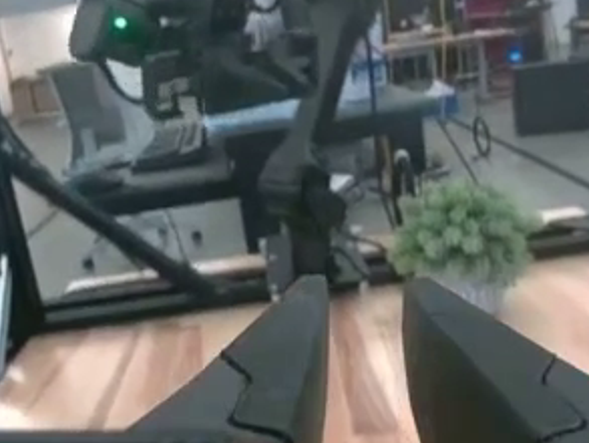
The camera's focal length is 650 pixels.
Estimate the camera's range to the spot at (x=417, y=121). Roughly 52.6 in
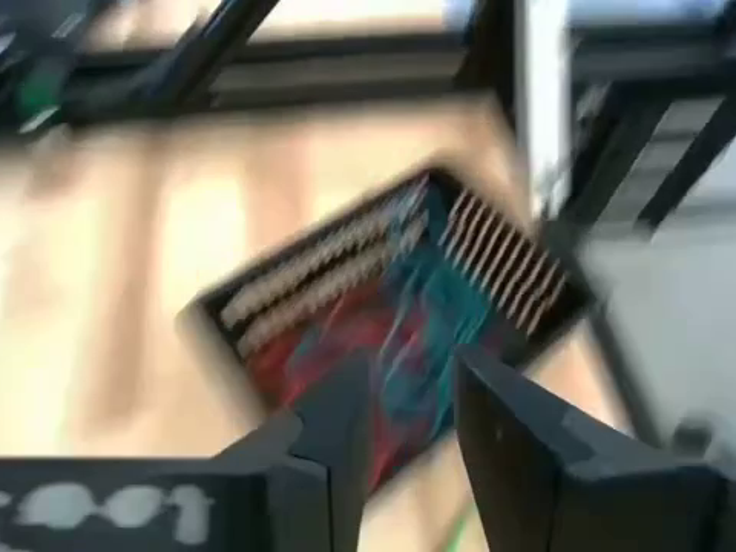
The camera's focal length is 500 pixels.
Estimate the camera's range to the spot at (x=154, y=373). Roughly 9.9 in
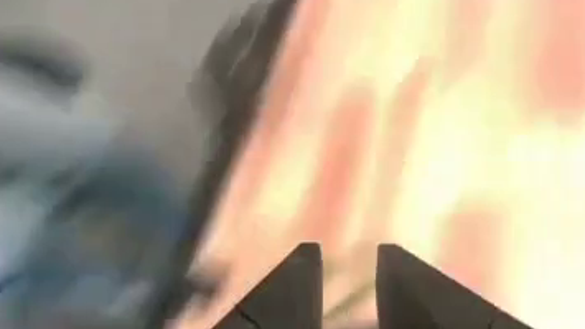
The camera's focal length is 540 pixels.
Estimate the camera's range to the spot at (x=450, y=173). Roughly 13.5 in
